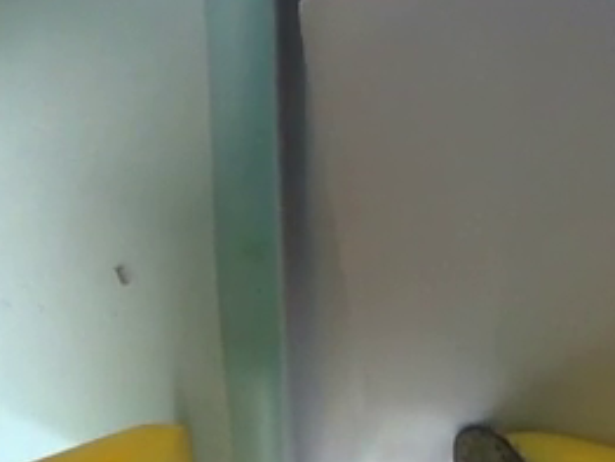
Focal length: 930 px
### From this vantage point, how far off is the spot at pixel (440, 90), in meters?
Its depth is about 0.070 meters.

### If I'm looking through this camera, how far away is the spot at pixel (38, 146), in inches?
Looks like 3.3 inches.

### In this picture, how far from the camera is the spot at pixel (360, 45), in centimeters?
Close to 7.0 centimeters.

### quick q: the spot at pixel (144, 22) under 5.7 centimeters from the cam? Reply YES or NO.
NO.

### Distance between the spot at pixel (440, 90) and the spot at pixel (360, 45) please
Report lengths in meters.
Straight line: 0.007 meters.

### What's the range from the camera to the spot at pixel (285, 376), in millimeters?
It's 88 millimeters away.

